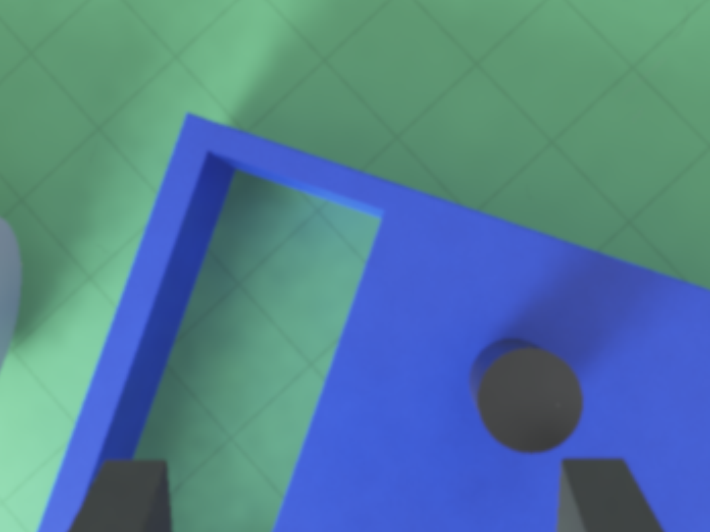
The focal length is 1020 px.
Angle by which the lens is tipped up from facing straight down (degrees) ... 4 degrees
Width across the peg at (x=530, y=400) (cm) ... 1.8 centimetres
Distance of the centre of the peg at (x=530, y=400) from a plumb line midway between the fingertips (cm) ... 3.1 centimetres
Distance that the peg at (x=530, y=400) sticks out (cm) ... 3.6 centimetres
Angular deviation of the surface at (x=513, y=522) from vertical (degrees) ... 90 degrees
